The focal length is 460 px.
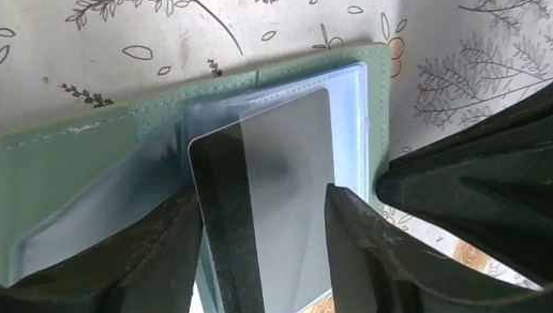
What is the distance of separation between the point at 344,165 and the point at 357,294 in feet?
0.293

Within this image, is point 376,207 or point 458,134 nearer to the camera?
point 458,134

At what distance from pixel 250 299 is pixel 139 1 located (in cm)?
10.8

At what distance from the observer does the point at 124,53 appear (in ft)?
0.419

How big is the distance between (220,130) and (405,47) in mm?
91

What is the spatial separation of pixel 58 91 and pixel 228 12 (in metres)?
0.055

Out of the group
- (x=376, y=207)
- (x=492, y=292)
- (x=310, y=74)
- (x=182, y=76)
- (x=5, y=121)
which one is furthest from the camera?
(x=376, y=207)

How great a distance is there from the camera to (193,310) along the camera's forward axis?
16.9cm

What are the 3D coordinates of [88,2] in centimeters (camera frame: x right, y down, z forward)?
(-4.9, -4.0, 11.9)

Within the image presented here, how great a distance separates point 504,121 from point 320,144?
0.225ft

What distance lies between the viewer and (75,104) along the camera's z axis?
4.92 inches

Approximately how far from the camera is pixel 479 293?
0.216 ft

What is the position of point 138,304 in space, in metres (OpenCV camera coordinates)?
(-0.022, 0.024, 0.075)

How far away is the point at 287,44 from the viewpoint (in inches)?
6.15

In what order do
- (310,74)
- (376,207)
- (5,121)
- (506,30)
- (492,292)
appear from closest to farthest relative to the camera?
(492,292) < (5,121) < (310,74) < (376,207) < (506,30)

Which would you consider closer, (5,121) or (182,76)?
(5,121)

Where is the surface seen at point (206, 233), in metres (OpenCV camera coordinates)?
(-0.023, 0.025, 0.151)

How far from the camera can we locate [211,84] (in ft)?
0.476

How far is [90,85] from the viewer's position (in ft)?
0.411

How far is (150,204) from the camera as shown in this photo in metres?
0.145

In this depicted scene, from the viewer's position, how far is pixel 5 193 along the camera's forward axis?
122 mm

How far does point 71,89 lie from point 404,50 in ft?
0.423

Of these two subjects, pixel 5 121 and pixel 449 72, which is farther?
pixel 449 72
